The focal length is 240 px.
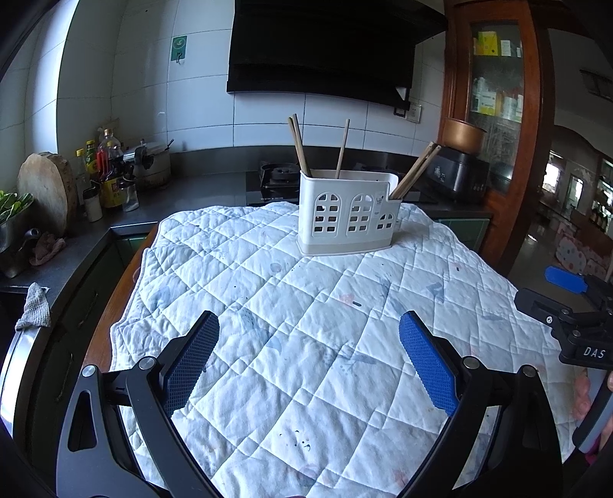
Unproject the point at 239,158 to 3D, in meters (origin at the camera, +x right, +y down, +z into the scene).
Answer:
(-0.321, -0.410, 1.003)

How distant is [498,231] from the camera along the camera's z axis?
2.958ft

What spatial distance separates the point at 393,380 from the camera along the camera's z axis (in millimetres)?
219

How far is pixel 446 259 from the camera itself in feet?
1.466

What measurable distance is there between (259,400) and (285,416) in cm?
3.1

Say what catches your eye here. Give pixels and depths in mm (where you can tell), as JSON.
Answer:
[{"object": "round wooden board", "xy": [48, 192]}, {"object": "dark counter", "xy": [184, 192], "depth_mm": 765}, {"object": "white plastic utensil holder", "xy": [347, 215], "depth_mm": 398}, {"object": "quilted white cloth", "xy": [307, 345], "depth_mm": 260}]

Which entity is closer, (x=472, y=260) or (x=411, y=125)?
(x=472, y=260)

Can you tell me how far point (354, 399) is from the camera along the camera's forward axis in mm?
201

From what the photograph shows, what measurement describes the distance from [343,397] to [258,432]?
92 millimetres

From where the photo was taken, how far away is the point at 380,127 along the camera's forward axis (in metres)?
1.103

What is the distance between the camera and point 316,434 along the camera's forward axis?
0.545ft

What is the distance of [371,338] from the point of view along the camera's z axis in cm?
27.2

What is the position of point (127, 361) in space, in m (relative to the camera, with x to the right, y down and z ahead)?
(-0.218, 0.135, 0.195)

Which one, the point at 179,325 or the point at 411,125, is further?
the point at 411,125

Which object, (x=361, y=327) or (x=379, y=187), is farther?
(x=379, y=187)

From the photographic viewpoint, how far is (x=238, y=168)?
1.025 m

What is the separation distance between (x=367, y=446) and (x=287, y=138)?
1.139 metres

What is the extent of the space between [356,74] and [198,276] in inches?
41.51
